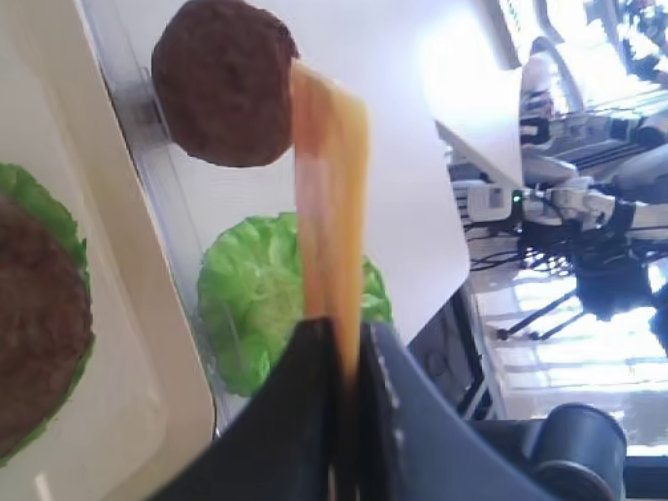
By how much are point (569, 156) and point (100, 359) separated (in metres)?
1.507

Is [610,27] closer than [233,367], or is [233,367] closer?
[233,367]

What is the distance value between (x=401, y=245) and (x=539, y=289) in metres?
2.812

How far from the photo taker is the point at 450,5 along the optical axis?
961 mm

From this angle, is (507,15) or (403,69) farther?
(507,15)

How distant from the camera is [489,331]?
3311 mm

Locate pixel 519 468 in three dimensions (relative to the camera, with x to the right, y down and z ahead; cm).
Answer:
(12.9, 15.0, 46.6)

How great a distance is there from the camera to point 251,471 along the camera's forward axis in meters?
0.073

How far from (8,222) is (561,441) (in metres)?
0.394

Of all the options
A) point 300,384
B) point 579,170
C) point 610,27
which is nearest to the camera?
point 300,384

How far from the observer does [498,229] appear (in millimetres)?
1358

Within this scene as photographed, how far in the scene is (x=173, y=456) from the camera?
0.325 m

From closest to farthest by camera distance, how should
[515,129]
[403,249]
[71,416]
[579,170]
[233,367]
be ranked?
[71,416] → [233,367] → [403,249] → [515,129] → [579,170]

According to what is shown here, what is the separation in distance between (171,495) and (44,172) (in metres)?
0.256

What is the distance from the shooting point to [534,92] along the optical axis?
164.6 centimetres

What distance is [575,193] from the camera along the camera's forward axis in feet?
4.131

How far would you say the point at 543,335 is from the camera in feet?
10.877

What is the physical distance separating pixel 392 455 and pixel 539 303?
3340 millimetres

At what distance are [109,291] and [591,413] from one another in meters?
0.370

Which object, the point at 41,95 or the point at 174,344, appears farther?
the point at 174,344

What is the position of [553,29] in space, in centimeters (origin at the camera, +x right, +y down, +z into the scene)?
(52.9, -53.1, 153.6)

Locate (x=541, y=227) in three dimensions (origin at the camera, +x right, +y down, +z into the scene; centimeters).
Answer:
(43.5, -4.8, 136.5)

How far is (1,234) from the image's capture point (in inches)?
9.01
